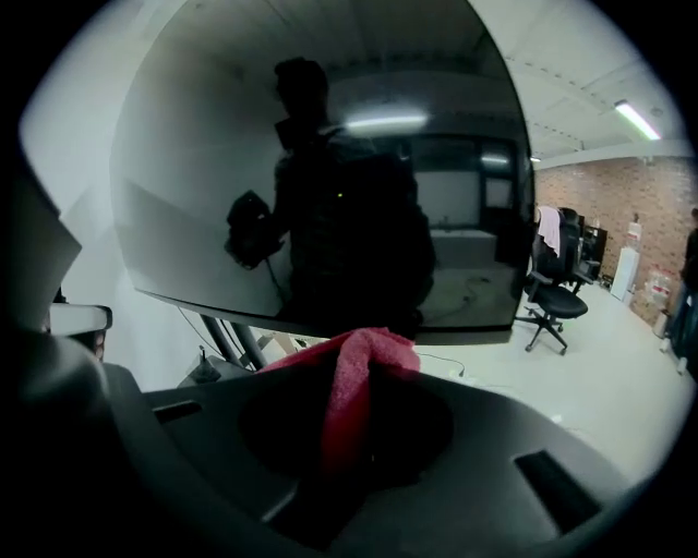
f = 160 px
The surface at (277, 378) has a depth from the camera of 74 millimeters.
